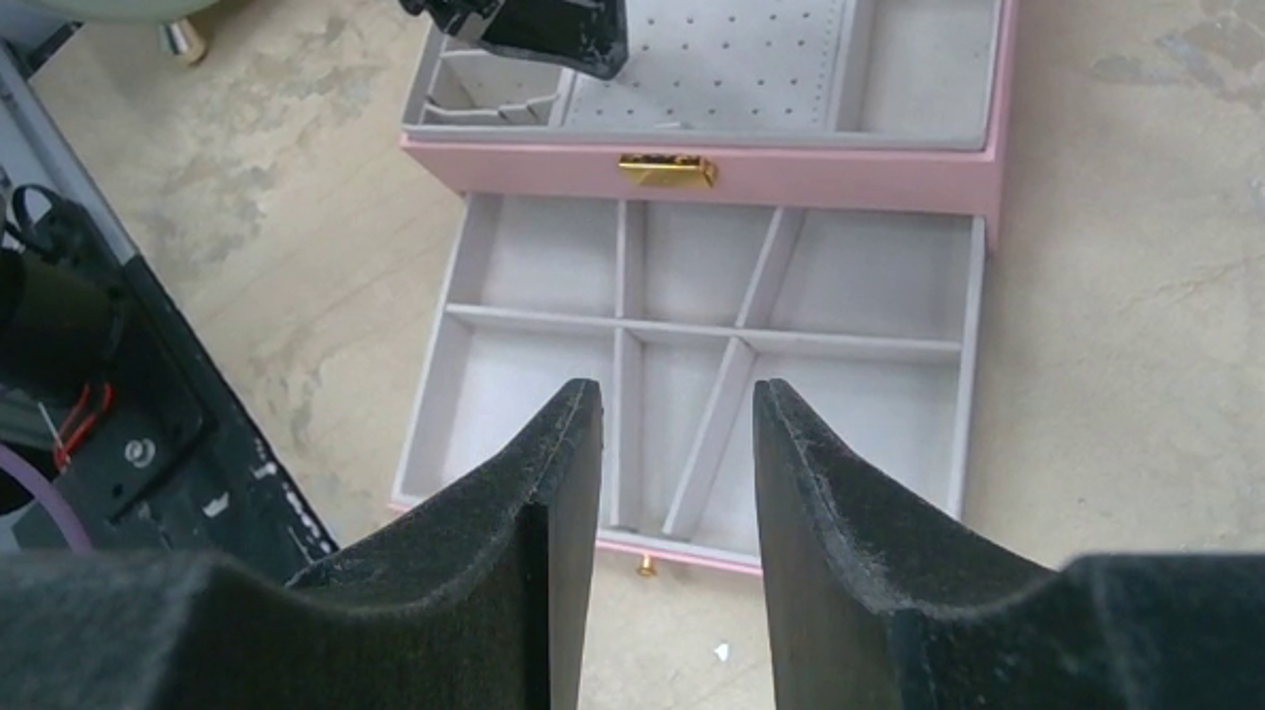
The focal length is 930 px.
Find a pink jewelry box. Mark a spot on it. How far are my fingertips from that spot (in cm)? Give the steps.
Where the fingertips would meet: at (674, 398), depth ≈ 15.0 cm
Pink jewelry box: at (732, 224), depth ≈ 38.6 cm
Ahead = object depth − fingertip depth = 38.6 − 15.0 = 23.6 cm
Right of the fingertips ≈ 2.1 cm
Down from the fingertips ≈ -4.9 cm
Total distance = √(ahead² + right² + down²) = √(23.6² + 2.1² + (-4.9)²) = 24.2 cm
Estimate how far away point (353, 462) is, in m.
0.419
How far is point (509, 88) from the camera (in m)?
0.372
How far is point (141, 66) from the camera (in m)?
0.567
